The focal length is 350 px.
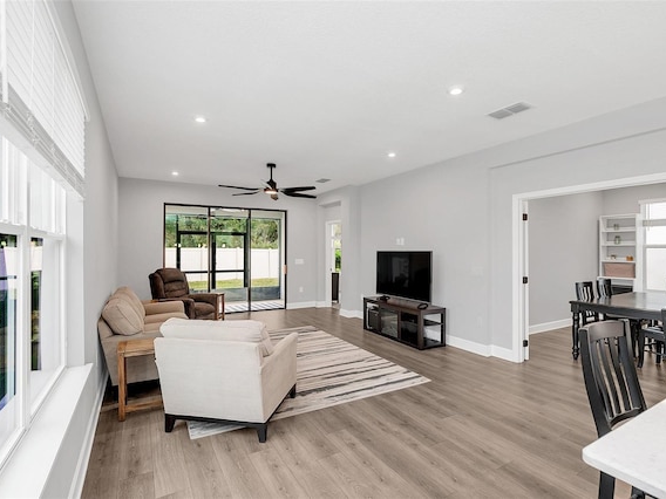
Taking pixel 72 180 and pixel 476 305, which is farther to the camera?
pixel 476 305

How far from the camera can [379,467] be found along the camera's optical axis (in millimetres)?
2280

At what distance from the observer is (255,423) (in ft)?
8.44

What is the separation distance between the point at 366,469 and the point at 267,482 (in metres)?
0.63

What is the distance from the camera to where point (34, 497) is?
1.16 metres

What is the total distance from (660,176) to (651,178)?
0.24 feet

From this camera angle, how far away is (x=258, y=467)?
7.47 ft

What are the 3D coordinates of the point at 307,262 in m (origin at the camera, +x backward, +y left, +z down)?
(-8.69, 0.62, 0.33)

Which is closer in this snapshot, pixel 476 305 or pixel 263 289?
pixel 476 305

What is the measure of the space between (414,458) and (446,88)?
2.88 m

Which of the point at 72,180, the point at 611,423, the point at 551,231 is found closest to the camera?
the point at 611,423

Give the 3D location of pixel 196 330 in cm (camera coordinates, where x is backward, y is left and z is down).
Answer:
(-258, 100, 60)

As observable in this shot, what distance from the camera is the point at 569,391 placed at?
352cm

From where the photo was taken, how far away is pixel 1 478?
123 centimetres

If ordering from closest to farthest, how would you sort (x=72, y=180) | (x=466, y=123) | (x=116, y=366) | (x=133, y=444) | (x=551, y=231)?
(x=72, y=180) < (x=133, y=444) < (x=116, y=366) < (x=466, y=123) < (x=551, y=231)

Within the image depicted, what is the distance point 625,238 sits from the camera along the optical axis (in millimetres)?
6967

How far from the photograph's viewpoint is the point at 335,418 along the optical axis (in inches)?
116

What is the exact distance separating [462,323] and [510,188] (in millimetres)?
2020

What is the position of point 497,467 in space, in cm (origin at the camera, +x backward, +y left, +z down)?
(-228, -107, 142)

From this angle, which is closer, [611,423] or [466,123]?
[611,423]

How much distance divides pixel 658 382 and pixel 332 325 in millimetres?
4537

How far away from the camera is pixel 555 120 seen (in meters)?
3.67

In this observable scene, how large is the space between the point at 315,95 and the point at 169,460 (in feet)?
9.92
